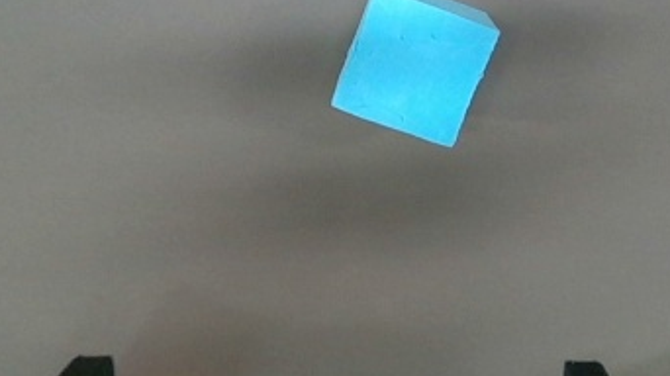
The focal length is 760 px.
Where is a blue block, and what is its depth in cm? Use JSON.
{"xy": [420, 51], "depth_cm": 34.6}
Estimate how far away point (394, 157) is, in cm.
42.2
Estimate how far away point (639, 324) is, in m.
0.452
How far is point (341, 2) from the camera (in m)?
0.399
